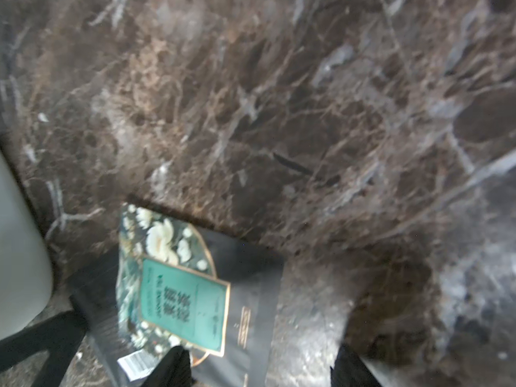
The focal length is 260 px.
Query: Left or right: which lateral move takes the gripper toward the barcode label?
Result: left
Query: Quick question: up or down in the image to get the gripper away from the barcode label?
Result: up
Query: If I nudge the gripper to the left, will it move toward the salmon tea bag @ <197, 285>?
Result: yes
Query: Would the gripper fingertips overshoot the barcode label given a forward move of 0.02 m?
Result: no
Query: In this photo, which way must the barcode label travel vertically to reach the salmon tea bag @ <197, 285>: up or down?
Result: up
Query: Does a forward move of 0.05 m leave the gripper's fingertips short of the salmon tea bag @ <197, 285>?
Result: no
